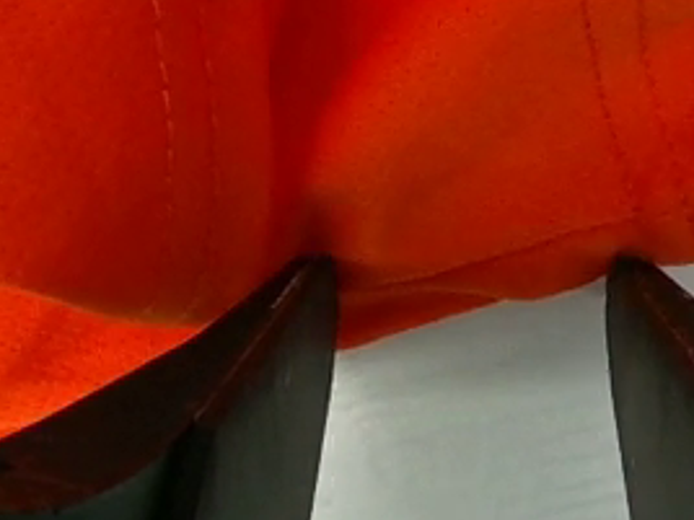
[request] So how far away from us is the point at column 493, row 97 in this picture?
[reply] 12.9 cm
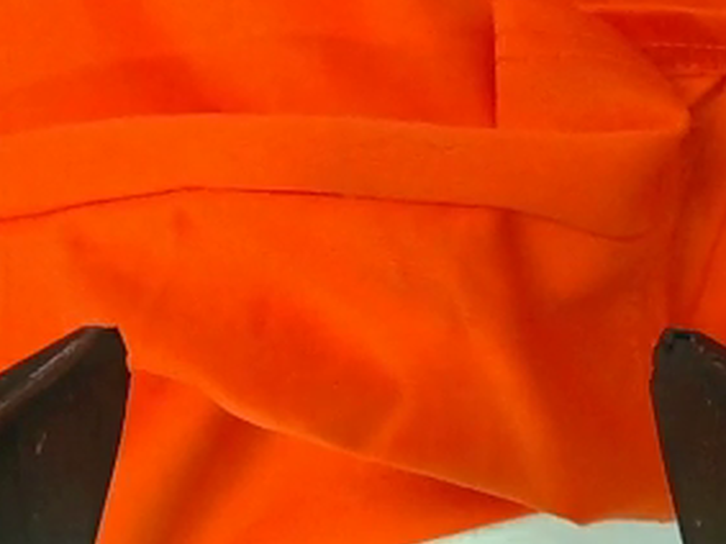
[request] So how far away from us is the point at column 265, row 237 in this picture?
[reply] 20.4 cm
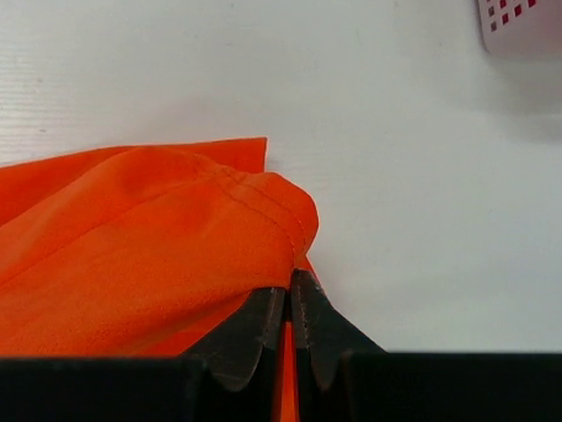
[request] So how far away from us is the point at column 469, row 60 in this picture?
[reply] 34.1 cm
